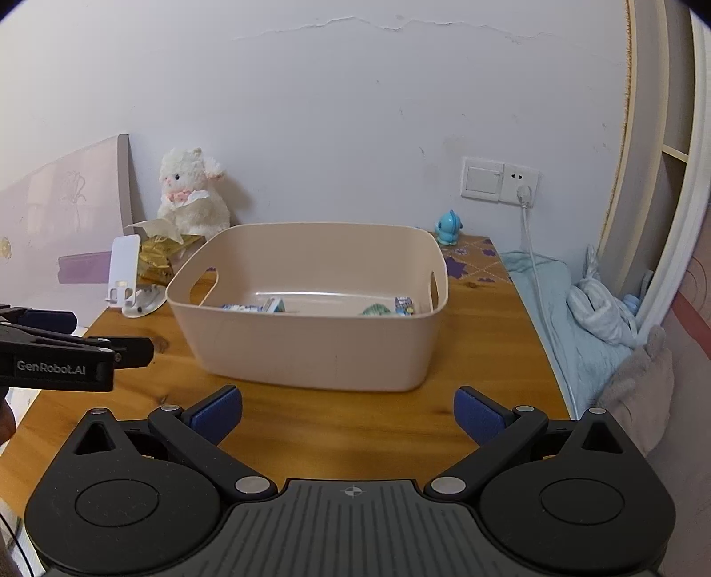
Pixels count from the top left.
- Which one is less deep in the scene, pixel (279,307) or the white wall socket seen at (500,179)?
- pixel (279,307)
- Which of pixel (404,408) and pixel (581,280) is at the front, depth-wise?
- pixel (404,408)
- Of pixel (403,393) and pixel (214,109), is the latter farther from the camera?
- yep
